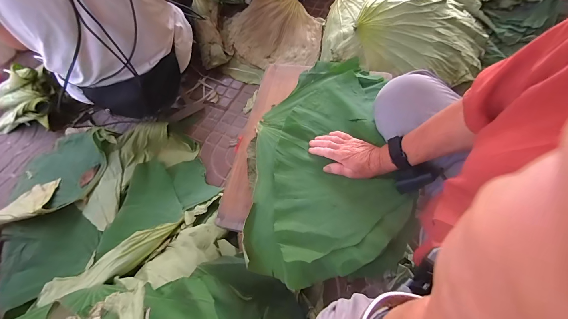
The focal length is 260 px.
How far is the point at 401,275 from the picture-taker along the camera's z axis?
65.1 cm

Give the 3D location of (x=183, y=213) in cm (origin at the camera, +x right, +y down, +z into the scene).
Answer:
(-26.6, 14.3, 70.4)

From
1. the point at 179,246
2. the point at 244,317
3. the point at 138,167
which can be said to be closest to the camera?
the point at 244,317

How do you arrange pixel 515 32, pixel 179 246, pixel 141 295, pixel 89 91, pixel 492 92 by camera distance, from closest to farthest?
1. pixel 492 92
2. pixel 141 295
3. pixel 179 246
4. pixel 89 91
5. pixel 515 32

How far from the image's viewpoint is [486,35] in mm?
983

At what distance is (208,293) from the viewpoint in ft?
1.486

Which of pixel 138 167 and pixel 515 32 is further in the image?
pixel 515 32

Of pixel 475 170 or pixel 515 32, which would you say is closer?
pixel 475 170

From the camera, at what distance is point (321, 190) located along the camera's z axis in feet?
1.705

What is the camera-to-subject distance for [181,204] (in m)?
0.756

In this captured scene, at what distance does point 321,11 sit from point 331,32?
38.3 centimetres

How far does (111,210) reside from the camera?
76.2cm

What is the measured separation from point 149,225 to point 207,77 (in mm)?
637

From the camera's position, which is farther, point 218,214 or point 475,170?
point 218,214

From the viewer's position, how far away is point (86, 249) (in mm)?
740

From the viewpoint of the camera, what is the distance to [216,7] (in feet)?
4.060

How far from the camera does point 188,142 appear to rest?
93.3cm

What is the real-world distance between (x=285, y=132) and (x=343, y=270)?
0.995 feet

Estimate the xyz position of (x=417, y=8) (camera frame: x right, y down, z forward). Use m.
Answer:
(0.441, -0.499, 0.872)

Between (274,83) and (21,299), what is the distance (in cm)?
84.5

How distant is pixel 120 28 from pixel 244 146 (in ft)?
1.278

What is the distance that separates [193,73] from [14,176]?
723 mm

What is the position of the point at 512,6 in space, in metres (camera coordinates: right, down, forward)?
(0.931, -0.624, 1.072)
